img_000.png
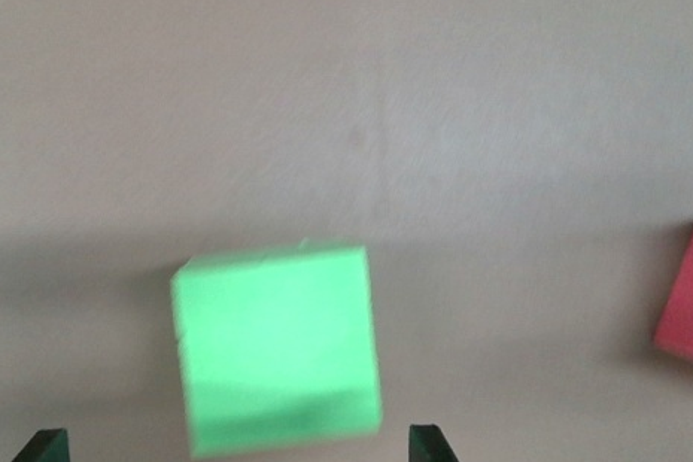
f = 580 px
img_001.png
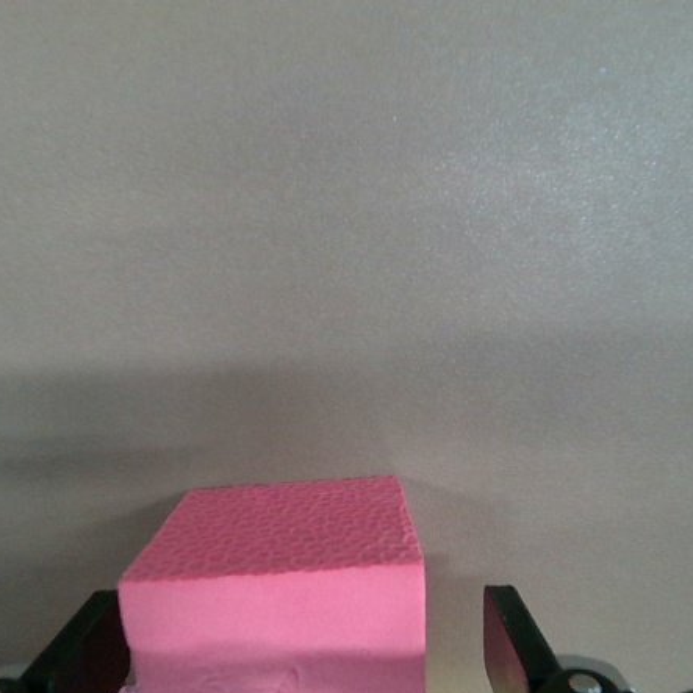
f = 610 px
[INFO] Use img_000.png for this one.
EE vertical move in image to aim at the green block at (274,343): up
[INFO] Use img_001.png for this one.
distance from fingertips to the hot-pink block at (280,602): 52 mm
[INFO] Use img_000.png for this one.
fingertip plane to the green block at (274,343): 23 mm
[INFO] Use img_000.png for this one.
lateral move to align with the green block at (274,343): right 10 mm
